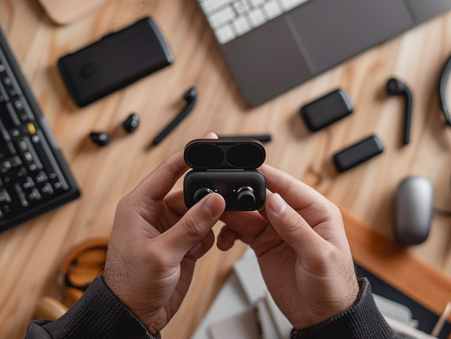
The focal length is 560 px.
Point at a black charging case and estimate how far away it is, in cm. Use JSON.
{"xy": [225, 172], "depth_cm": 42.6}
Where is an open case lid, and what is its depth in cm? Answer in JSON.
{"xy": [224, 154], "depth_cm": 42.9}
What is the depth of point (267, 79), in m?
0.58
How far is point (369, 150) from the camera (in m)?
0.58
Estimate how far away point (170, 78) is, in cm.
57.6
